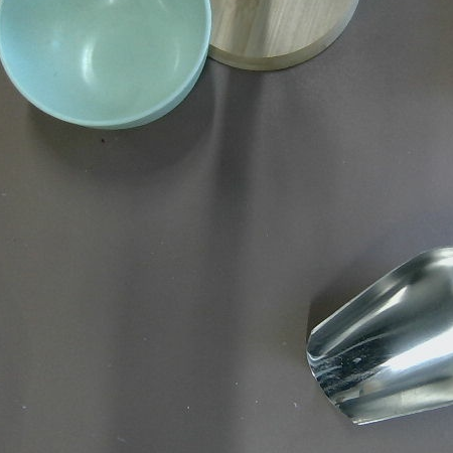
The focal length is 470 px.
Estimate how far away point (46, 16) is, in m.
0.316
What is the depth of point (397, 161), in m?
0.338
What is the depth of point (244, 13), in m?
0.337
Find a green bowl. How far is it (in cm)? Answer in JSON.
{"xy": [103, 53], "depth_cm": 33.6}
